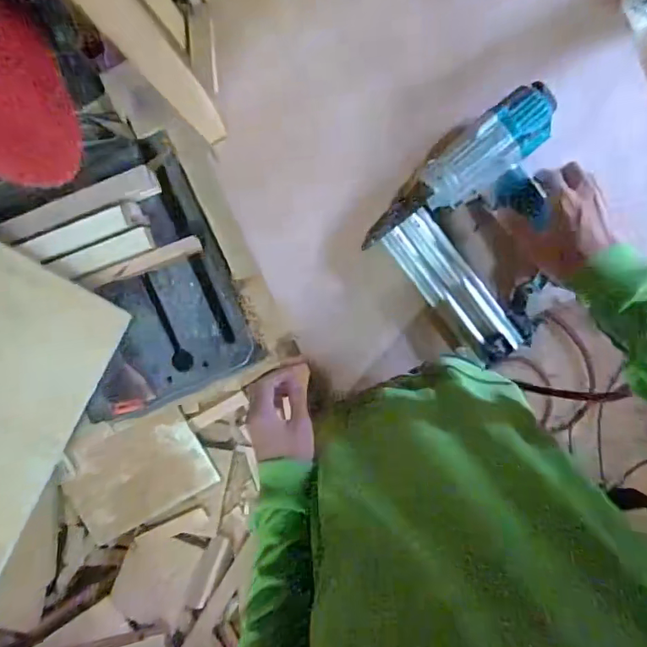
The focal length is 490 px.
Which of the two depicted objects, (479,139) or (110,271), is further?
(110,271)

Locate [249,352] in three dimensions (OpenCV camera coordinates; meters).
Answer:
(-0.098, 0.038, 0.636)

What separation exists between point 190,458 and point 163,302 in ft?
2.611

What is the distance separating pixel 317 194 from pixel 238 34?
19.9 cm

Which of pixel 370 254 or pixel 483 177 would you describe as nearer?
pixel 483 177

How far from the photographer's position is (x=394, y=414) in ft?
1.974

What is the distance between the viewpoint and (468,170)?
521 millimetres

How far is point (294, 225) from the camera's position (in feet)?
2.008

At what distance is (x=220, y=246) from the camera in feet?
2.037

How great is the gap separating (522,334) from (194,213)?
436mm

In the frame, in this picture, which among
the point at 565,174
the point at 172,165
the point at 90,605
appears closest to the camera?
the point at 565,174

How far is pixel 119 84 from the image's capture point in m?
0.592

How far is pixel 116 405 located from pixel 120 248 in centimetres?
19.9

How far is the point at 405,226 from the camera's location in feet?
1.829

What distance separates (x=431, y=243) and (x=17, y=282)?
49.1cm

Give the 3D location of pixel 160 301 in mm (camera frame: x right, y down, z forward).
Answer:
(-215, -29, 638)

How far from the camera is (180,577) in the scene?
131.3cm

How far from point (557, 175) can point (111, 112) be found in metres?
0.528

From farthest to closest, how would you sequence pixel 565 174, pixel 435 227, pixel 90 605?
pixel 90 605, pixel 435 227, pixel 565 174

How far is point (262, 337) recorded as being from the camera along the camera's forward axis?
2.068 ft

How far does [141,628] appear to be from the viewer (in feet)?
4.217

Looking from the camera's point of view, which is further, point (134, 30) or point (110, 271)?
point (110, 271)

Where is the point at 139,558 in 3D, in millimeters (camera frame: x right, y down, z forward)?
(-492, 628, 1295)
